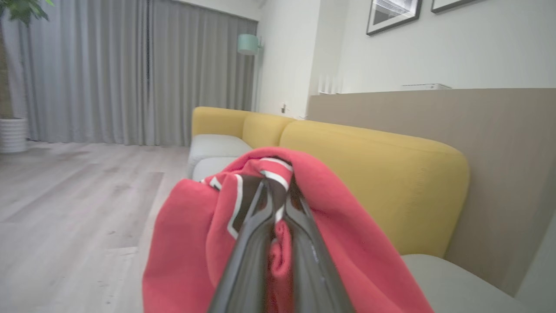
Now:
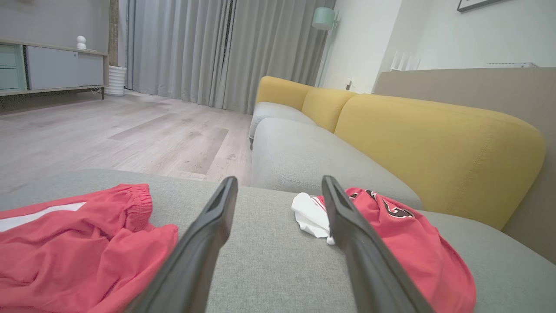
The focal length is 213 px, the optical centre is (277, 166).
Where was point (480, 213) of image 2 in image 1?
[427, 240]
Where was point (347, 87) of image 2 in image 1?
[282, 110]
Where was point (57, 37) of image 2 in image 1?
out of view
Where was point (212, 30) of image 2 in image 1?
[130, 63]
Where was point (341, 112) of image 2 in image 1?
[280, 141]
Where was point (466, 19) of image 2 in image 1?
[376, 42]
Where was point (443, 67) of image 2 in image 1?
[364, 87]
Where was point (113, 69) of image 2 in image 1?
[7, 123]
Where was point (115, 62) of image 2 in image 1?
[10, 114]
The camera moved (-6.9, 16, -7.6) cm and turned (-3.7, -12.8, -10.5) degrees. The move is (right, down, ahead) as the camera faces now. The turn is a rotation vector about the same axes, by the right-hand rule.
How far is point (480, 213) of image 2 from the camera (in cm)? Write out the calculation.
In image 1: (427, 240)
Lens distortion: too large to triangulate
Depth ≈ 69.4 cm
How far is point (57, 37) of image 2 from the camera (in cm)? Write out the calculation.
In image 1: out of view, so can't triangulate
Depth ≈ 193.2 cm
